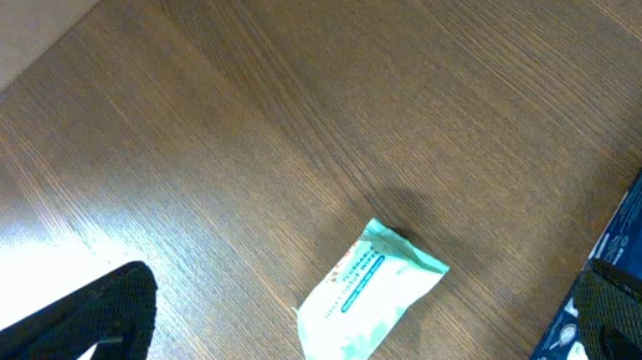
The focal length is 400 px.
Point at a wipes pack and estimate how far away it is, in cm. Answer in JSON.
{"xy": [384, 274], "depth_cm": 28.8}
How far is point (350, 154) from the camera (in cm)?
35.5
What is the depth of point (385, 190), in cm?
34.6
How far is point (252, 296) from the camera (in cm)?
33.9
